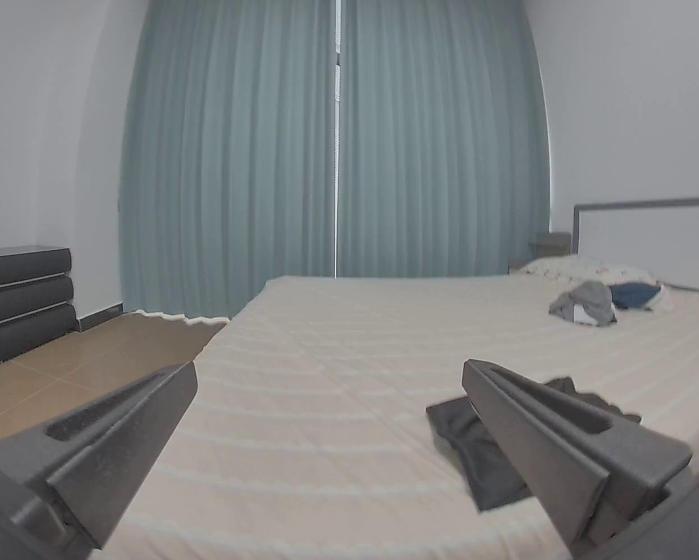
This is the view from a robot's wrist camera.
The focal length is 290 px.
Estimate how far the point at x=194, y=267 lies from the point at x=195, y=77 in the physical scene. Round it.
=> 55 inches
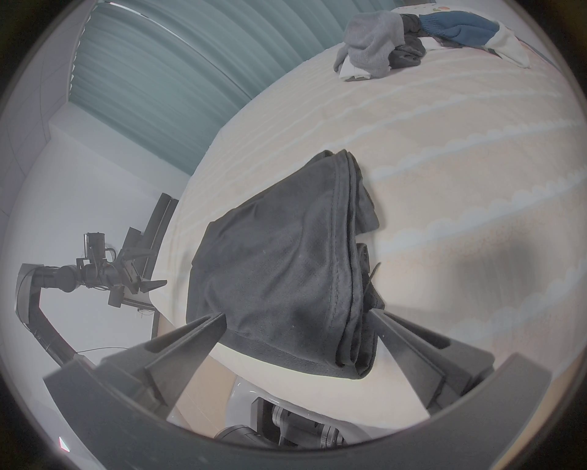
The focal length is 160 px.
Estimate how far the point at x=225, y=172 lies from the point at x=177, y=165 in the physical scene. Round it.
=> 91 inches
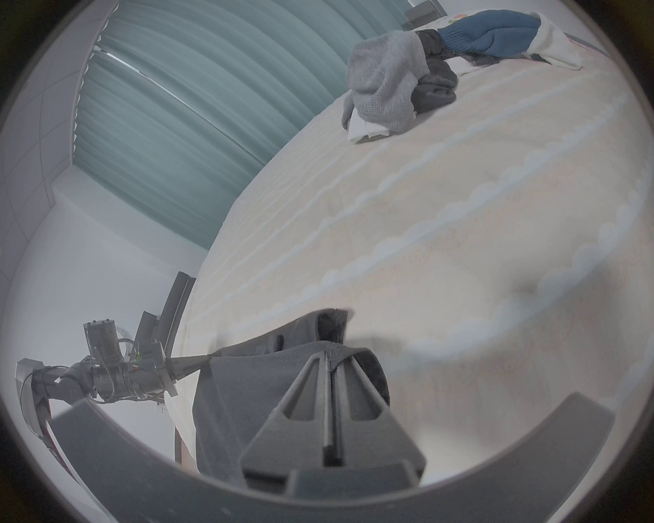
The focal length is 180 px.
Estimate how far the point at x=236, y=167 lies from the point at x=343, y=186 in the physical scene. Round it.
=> 63 inches
